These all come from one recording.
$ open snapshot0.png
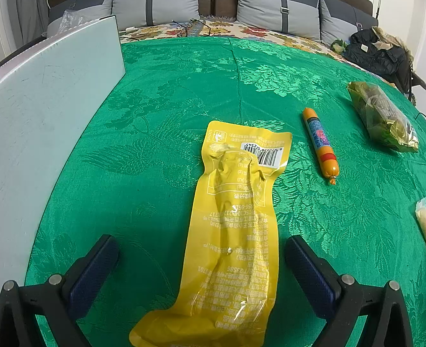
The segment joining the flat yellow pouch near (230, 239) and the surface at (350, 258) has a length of nine centimetres.
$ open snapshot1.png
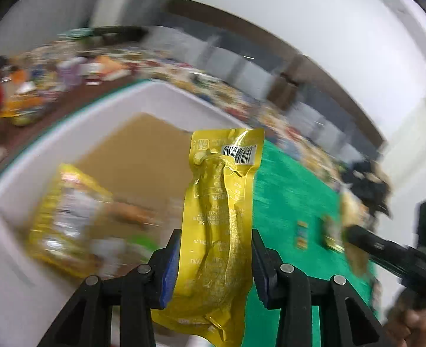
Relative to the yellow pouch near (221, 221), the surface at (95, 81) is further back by forty-nine centimetres.
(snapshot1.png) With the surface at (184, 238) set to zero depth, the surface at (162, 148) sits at thirty centimetres.
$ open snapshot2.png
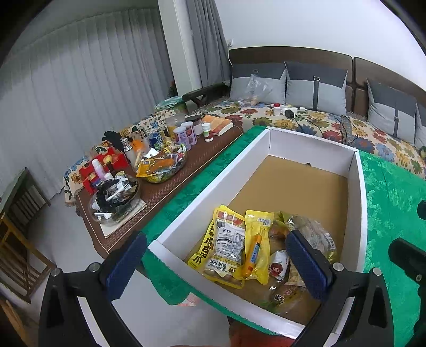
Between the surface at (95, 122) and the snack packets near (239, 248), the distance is two hundred seventy-five centimetres.
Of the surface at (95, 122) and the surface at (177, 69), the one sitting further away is the surface at (95, 122).
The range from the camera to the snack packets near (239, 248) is twenty-eight centimetres.
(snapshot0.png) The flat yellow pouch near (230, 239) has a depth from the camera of nine centimetres.
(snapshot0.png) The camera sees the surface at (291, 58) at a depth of thirty-four centimetres.
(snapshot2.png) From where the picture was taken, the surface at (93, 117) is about one hundred ninety-seven centimetres away.
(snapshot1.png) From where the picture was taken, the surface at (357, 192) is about one hundred fifteen centimetres away.
